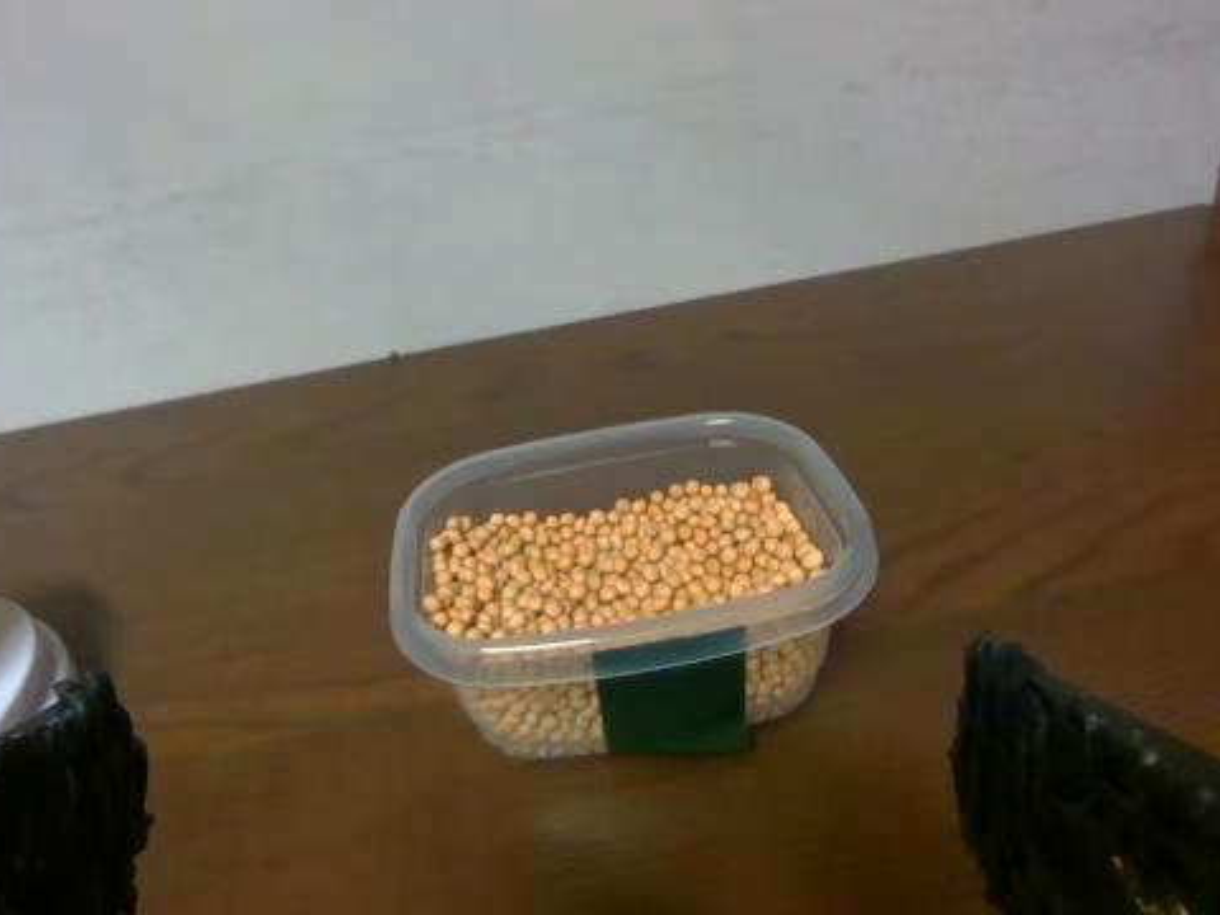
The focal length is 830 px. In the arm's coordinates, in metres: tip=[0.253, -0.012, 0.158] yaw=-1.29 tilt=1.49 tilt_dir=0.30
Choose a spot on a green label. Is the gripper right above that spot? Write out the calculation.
Green label: at (672, 707)
Going straight down, the gripper lands: below the picture
Error right in the picture ≈ 0.024 m
Error up in the picture ≈ 0.126 m
Picture right, in the arm's axes = (cos(yaw), sin(yaw)) = (cos(-1.29), sin(-1.29)) = (0.277, -0.961)
Picture up, in the arm's axes = (-sin(yaw), cos(yaw)) = (0.961, 0.277)
Move = error right × picture right + error up × picture up = 0.024 × (0.277, -0.961) + 0.126 × (0.961, 0.277) = (0.128, 0.012) m
Target = tip + move = (0.253, -0.012) + (0.128, 0.012) = (0.381, 0.000) m
Length of the move = √(0.128² + 0.012²) = 0.129 m
Lined up (within 0.02 m)? 0.129 ≥ 0.02, so no
